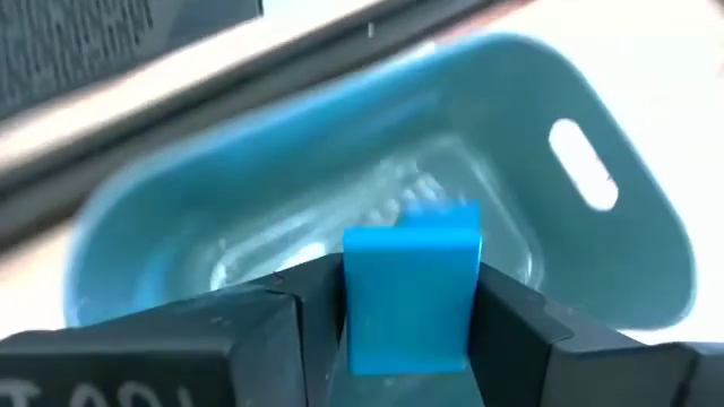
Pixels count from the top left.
Input: Find the distance between the small blue block at <410, 296> and the camera. No need to be exact. Reply in plain English.
Output: The distance between the camera and the small blue block at <410, 296> comes out to 9 centimetres.
Input: Find the distance between the surface at <550, 172> and the camera. No need to be exact. Reply in plain English.
Output: The distance between the camera and the surface at <550, 172> comes out to 14 centimetres.
Input: Find the distance between the surface at <266, 199> and the camera. No need to be exact. Reply in plain English.
Output: The distance between the camera and the surface at <266, 199> comes out to 13 centimetres.
Input: Find the distance between the surface at <522, 248> and the camera. No need to be exact. Reply in plain English.
Output: The distance between the camera and the surface at <522, 248> comes out to 16 centimetres.
